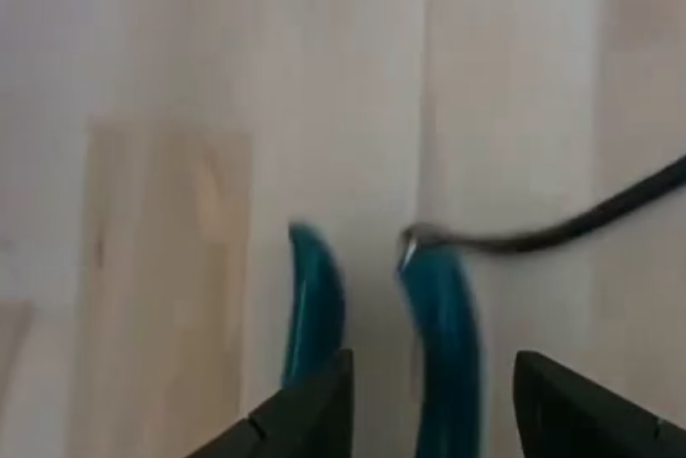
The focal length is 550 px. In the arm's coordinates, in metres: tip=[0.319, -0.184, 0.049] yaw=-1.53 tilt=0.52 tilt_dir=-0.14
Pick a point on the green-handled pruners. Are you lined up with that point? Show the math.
Green-handled pruners: pixel (453, 374)
Spot straight below the gripper: (424, 372)
Gap right in the picture ~ 0.006 m
Gap up in the picture ~ 0.000 m
Picture right, in the arm's axes = (cos(yaw), sin(yaw)) = (cos(-1.53), sin(-1.53)) = (0.041, -0.999)
Picture up, in the arm's axes = (-sin(yaw), cos(yaw)) = (0.999, 0.041)
Move = gap right * picture right + gap up * picture up = 0.006 * (0.041, -0.999) + 0.000 * (0.999, 0.041) = (0.000, -0.006) m
Goal = tip + move = (0.319, -0.184) + (0.000, -0.006) = (0.319, -0.190) m
Length of the move = sqrt(0.000**2 + (-0.006)**2) = 0.006 m
Lined up (within 0.02 m)? 0.006 < 0.02, so yes
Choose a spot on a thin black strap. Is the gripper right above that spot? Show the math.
Thin black strap: pixel (634, 198)
Spot straight below the gripper: (424, 372)
Gap right in the picture ~ 0.057 m
Gap up in the picture ~ 0.045 m
Picture right, in the arm's axes = (cos(yaw), sin(yaw)) = (cos(-1.53), sin(-1.53)) = (0.041, -0.999)
Picture up, in the arm's axes = (-sin(yaw), cos(yaw)) = (0.999, 0.041)
Move = gap right * picture right + gap up * picture up = 0.057 * (0.041, -0.999) + 0.045 * (0.999, 0.041) = (0.047, -0.055) m
Goal = tip + move = (0.319, -0.184) + (0.047, -0.055) = (0.366, -0.239) m
Length of the move = sqrt(0.047**2 + (-0.055)**2) = 0.072 m
Lined up (within 0.02 m)? 0.072 >= 0.02, so no
